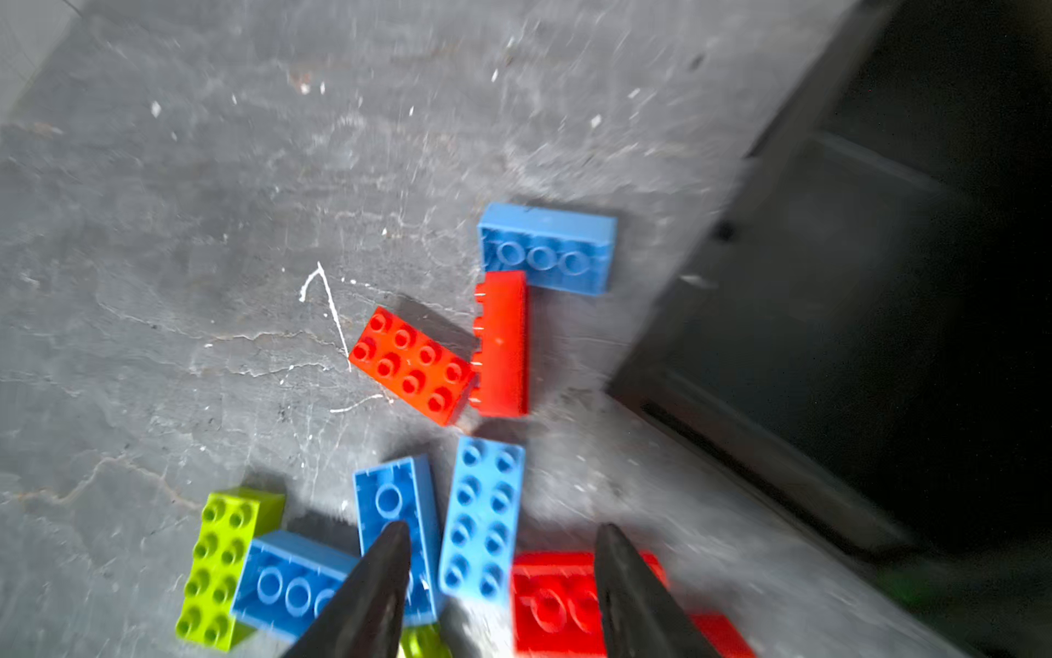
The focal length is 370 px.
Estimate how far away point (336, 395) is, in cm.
21.3
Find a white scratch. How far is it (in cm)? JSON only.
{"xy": [319, 270], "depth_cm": 23.0}
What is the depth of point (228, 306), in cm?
23.7
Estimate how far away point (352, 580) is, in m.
0.071
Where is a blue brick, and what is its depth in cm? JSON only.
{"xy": [549, 243], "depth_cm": 18.0}
